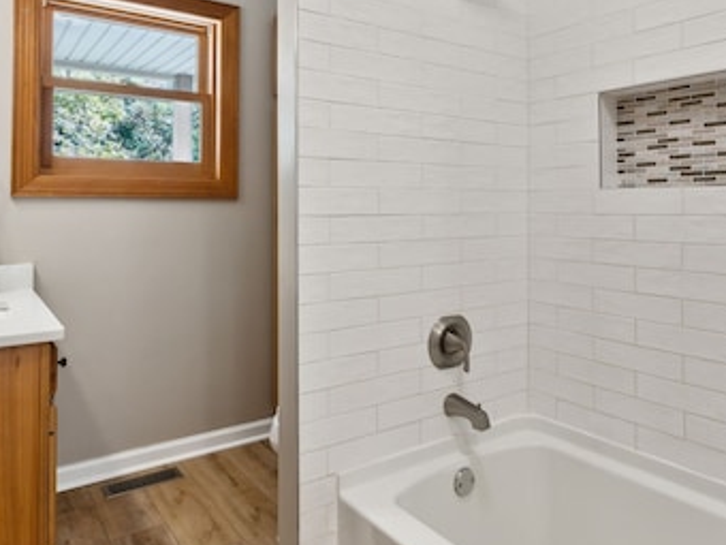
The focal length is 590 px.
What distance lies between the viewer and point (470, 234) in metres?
1.89

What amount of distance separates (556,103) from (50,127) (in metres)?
2.16

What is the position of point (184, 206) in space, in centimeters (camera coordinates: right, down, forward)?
(-83, -33, 300)

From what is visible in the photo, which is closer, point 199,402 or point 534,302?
point 534,302

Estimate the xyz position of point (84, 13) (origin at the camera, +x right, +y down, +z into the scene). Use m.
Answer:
(-1.21, -1.16, 2.77)

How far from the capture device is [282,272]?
1.69 metres

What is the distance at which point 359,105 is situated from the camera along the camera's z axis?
1666 millimetres

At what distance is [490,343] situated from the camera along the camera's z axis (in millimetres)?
1968

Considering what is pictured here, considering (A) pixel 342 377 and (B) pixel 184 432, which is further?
(B) pixel 184 432

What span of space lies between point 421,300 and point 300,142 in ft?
1.98

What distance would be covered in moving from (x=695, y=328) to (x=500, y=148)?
2.75ft

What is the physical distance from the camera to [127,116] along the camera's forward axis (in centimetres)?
291

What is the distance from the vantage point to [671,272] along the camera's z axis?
5.01 ft

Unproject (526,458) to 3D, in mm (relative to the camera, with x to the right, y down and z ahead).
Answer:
(540, 598, 1921)

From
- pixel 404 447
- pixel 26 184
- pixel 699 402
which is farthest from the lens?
pixel 26 184

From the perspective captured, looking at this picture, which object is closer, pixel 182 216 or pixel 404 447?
pixel 404 447

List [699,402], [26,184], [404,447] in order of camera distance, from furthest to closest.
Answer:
[26,184] > [404,447] > [699,402]

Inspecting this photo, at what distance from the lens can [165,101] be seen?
297cm

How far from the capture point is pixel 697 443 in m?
1.51

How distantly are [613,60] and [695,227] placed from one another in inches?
22.2

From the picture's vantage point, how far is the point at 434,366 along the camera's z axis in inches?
73.4

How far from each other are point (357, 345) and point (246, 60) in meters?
1.91

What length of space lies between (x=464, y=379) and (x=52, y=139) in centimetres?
207
